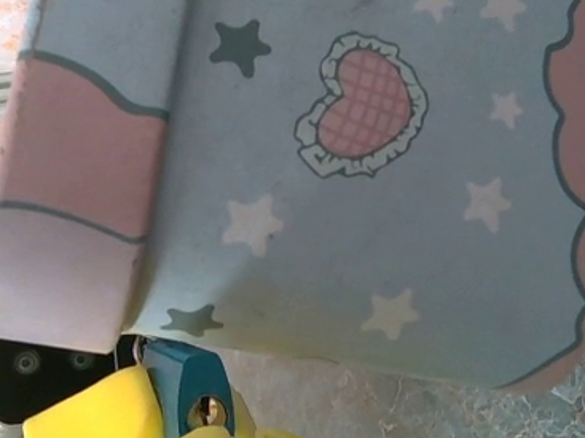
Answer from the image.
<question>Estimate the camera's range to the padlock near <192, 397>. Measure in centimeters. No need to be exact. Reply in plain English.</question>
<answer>Roughly 12 cm.</answer>
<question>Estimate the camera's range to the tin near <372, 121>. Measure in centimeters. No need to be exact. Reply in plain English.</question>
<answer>Roughly 7 cm.</answer>
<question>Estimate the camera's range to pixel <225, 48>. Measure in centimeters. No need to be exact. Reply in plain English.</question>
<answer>Roughly 7 cm.</answer>
